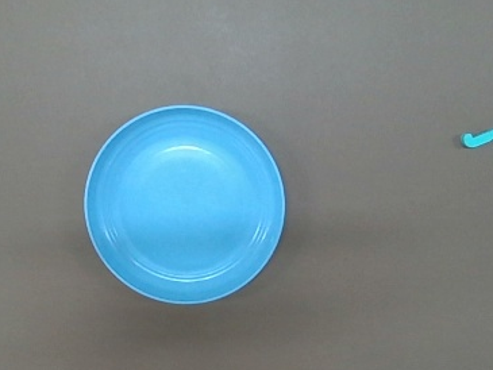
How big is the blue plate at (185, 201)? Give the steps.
Physical span ≈ 19.7 cm
Edge pixels: (85, 204), (284, 204)
Span in pixels = 284 - 85 = 199 px
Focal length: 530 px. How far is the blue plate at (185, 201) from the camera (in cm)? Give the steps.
Distance from the camera = focal length × physical span / span in pixels = 530 × 19.7 / 199 = 52.5 cm
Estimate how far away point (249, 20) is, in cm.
49.6
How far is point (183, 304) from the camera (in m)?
0.563
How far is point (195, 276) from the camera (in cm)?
54.6
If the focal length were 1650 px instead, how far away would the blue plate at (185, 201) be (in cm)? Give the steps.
Distance from the camera = focal length × physical span / span in pixels = 1650 × 19.7 / 199 = 163.3 cm
